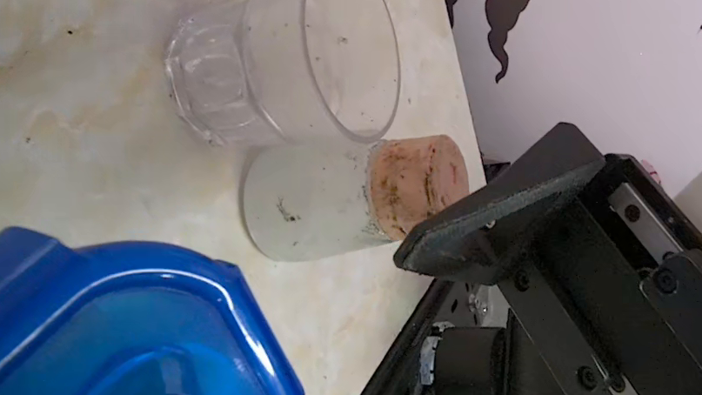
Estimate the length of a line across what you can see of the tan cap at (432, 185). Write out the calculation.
Actual span ≈ 5.3 cm
Edge pixels: (370, 193), (469, 181)
Span in pixels = √((469 − 370)² + (193 − 181)²) = 100 px
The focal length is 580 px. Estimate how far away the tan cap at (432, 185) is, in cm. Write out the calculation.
Depth = focal length × actual span / span in pixels = 580 × 5.3 / 100 = 30.7 cm
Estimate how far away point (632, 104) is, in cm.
68.8
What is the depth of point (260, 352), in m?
0.12
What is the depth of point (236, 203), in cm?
31.8
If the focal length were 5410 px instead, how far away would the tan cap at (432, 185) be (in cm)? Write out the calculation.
Depth = focal length × actual span / span in pixels = 5410 × 5.3 / 100 = 286.7 cm
